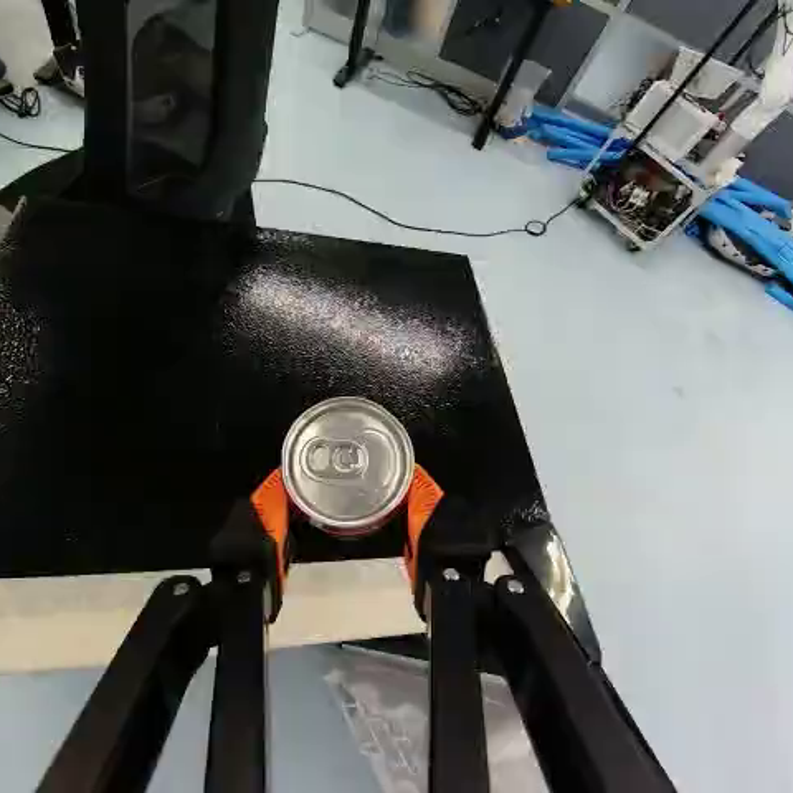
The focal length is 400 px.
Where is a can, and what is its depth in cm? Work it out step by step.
Pixel: (349, 450)
Edges: (299, 417), (394, 511)
Apparent size = sqrt((394 - 299)^2 + (511 - 417)^2) = 134 px
Physical size: about 5.7 cm
Depth = focal length * physical size / apparent size = 400 * 5.7 / 134 = 17.0 cm
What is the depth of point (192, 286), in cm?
37.0
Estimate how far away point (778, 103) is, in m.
1.60
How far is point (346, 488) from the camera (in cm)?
16.8
